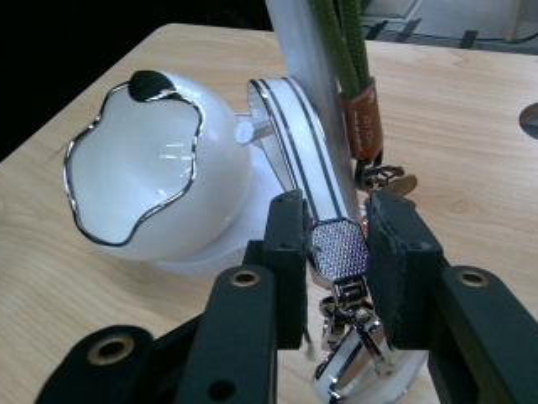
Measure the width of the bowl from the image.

~5.0 inches

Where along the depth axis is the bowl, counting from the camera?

~12.0 inches

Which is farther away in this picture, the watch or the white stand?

The white stand

